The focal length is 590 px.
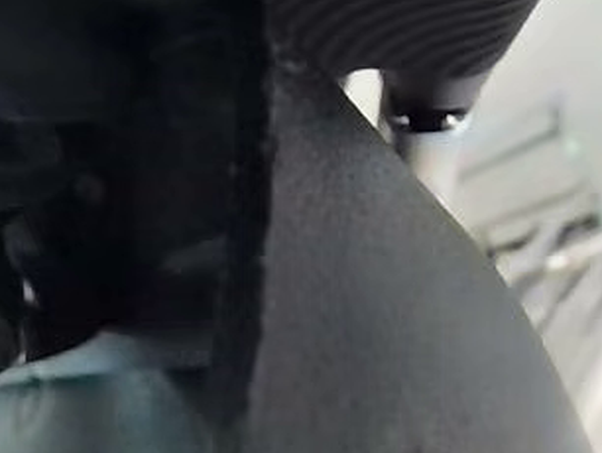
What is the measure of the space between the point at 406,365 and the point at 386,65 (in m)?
0.082

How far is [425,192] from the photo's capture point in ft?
0.264

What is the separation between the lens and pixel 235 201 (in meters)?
0.061

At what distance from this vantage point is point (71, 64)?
2.38 inches

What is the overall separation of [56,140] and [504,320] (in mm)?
62

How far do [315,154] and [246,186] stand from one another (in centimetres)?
1.0

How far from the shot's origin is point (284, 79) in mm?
67

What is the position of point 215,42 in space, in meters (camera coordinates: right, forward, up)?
(-0.009, 0.067, 0.020)

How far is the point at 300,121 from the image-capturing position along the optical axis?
6.7 cm

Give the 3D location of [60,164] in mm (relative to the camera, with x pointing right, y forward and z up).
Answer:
(-29, 71, 8)

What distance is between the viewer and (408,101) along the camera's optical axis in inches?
5.89

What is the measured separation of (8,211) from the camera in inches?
2.80

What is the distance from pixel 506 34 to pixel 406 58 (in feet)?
0.062

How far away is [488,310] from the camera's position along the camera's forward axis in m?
0.081

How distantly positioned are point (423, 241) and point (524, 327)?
2.5 cm

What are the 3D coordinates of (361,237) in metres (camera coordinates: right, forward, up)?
(0.006, 0.066, -0.001)

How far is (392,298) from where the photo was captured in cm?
6.5
